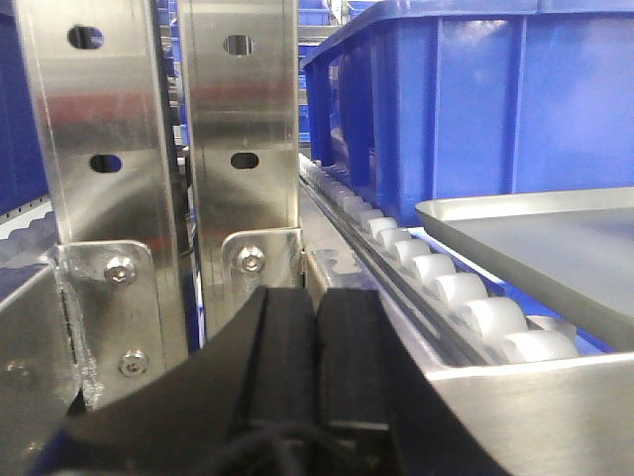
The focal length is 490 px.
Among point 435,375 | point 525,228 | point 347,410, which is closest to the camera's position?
point 347,410

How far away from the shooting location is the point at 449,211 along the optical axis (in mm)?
388

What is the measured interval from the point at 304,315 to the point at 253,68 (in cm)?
13.5

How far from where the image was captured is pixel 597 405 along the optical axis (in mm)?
164

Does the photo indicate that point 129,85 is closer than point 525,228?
Yes

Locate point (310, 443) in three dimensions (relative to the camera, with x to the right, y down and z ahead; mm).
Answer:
(1, 31, 67)

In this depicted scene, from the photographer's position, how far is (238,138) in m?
0.214

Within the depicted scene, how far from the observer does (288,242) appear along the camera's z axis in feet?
0.784

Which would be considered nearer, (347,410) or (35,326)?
(347,410)

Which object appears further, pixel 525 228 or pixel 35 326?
pixel 525 228

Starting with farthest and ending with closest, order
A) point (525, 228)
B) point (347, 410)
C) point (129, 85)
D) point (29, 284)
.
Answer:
point (525, 228)
point (29, 284)
point (129, 85)
point (347, 410)

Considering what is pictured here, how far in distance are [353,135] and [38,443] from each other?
0.381 metres

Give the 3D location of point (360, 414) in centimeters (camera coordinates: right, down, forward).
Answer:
(0.8, 2.8, 6.9)

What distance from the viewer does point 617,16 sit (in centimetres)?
36.6

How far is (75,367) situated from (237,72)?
0.596 feet

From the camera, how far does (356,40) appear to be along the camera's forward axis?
0.444m

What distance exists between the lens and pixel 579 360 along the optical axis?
6.35 inches

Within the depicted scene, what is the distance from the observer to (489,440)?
0.157m

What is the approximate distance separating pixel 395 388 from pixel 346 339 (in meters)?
0.015

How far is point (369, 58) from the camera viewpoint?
0.425 meters

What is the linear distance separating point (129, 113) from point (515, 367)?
172 millimetres

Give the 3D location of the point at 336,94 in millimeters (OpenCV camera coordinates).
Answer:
(38, -149, 601)
